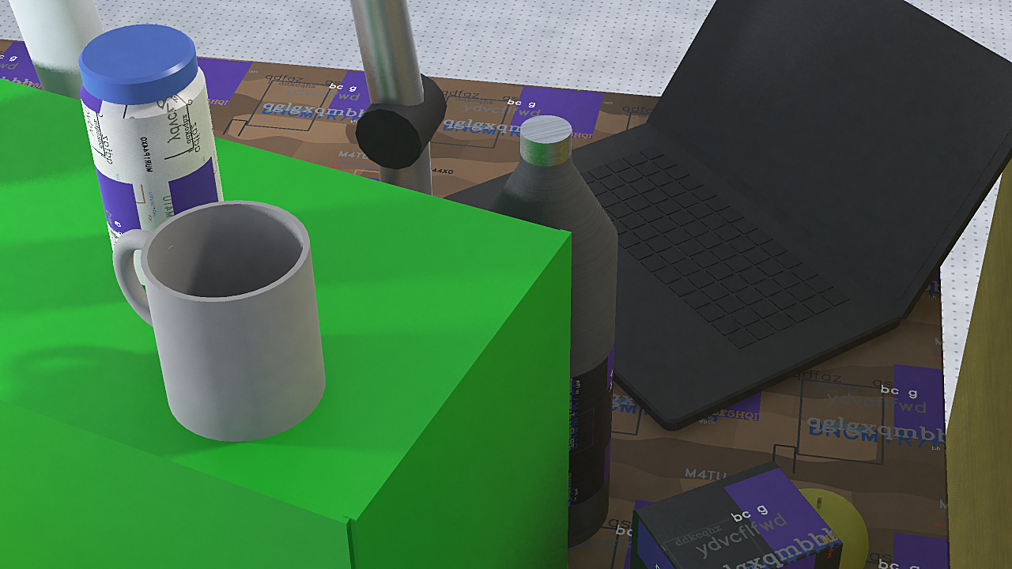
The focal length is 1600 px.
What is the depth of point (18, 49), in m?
1.628
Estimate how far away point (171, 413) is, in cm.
77.7
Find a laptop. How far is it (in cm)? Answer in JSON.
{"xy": [789, 193], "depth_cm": 135.2}
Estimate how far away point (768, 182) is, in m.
1.370
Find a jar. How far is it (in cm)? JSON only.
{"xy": [148, 127], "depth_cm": 78.4}
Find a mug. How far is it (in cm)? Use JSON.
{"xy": [234, 341], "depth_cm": 72.2}
